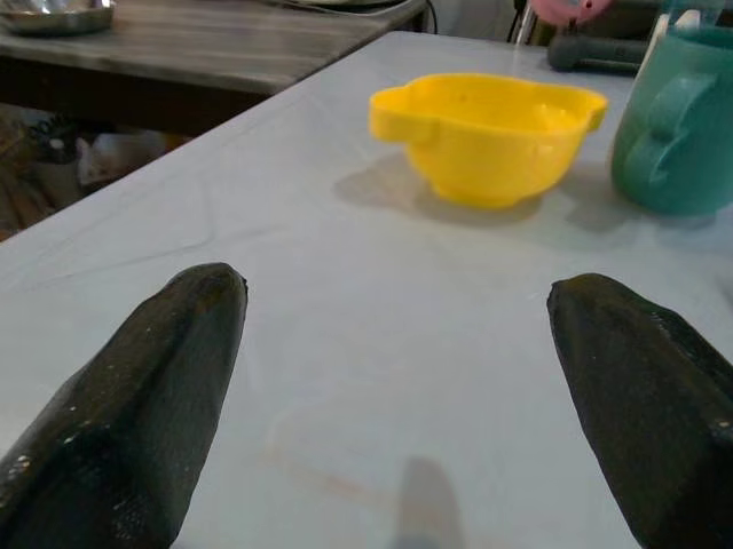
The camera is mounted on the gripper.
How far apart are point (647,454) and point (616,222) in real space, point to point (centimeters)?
Close to 23.8 centimeters.
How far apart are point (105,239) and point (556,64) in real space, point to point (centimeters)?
Close to 54.9 centimeters.
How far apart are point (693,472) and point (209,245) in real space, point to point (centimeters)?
Close to 22.0 centimeters.
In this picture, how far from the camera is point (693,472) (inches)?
2.3 inches.
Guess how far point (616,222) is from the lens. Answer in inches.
Its depth is about 10.8 inches.
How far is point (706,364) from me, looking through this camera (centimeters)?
Depth: 6.4 centimeters.
